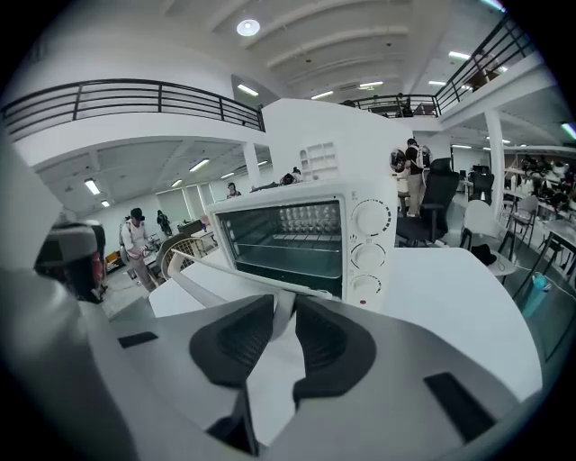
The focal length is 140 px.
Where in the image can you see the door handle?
[201, 286]

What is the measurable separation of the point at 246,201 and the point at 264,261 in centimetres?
18.2

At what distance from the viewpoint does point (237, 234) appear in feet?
1.341

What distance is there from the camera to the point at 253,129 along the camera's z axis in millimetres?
3182

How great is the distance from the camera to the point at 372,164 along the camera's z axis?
2.786 meters

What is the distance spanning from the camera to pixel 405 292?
0.247m

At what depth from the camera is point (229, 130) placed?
2.592 meters

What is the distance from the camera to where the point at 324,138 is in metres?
2.991

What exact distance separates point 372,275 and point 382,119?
13.248ft

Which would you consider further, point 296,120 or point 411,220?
point 296,120

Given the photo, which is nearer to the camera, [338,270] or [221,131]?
[338,270]

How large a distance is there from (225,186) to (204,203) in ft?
3.930

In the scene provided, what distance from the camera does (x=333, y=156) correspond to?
3.084 meters

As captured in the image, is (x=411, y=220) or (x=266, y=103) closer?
(x=411, y=220)

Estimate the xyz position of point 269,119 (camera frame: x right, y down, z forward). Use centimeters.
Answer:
(-48.5, -320.4, 331.2)

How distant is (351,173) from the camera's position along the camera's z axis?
307.4cm

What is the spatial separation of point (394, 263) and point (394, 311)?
0.173m

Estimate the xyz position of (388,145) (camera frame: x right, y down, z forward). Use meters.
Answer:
(2.411, -1.982, 2.461)
